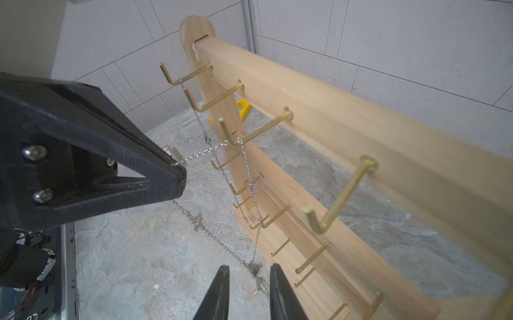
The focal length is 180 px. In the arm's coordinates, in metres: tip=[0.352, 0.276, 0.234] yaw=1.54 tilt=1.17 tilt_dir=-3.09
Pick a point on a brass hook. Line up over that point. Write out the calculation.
Brass hook: at (369, 163)
Going straight down, the gripper lands at: (275, 309)
Offset right in the image ≈ 0.051 m
Offset up in the image ≈ 0.021 m
Image right, in the arm's axes = (cos(yaw), sin(yaw)) = (cos(1.54), sin(1.54)) = (0.031, 1.000)
Image up, in the arm's axes = (-sin(yaw), cos(yaw)) = (-1.000, 0.031)
Move = offset right × image right + offset up × image up = 0.051 × (0.031, 1.000) + 0.021 × (-1.000, 0.031) = (-0.019, 0.052) m
Goal = tip + move = (0.352, 0.276) + (-0.019, 0.052) = (0.333, 0.328) m
Length of the move = √((-0.019)² + 0.052²) = 0.055 m
Lined up to begin with (within 0.02 m)? 0.055 ≥ 0.02, so no
